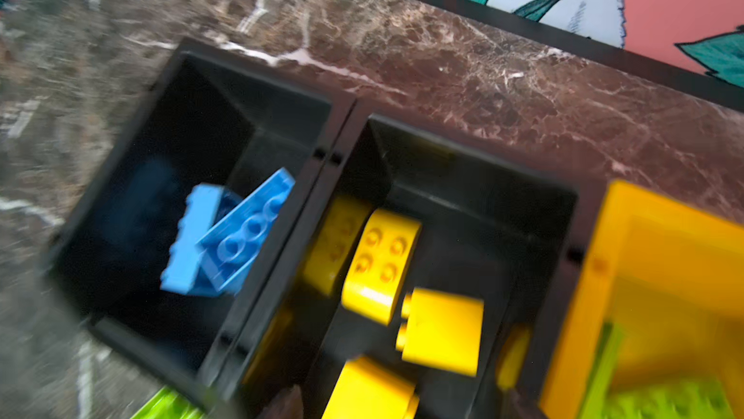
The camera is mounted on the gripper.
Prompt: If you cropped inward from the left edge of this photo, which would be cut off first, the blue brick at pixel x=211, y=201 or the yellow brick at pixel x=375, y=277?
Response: the blue brick

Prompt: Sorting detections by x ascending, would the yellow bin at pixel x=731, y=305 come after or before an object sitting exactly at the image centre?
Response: after

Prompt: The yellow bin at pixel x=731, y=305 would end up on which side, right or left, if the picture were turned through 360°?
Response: right

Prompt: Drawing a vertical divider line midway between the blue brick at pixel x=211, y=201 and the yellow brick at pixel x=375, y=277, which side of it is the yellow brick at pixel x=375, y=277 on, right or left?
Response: right

